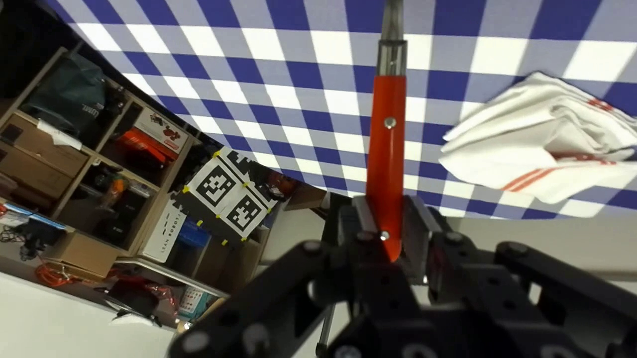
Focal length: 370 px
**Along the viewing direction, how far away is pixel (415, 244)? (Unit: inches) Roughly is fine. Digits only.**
6

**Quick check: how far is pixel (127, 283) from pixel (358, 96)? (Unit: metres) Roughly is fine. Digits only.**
2.04

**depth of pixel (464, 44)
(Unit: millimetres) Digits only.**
347

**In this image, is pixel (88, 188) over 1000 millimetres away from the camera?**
yes

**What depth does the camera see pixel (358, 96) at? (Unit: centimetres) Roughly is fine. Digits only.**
45

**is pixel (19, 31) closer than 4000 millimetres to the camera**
yes

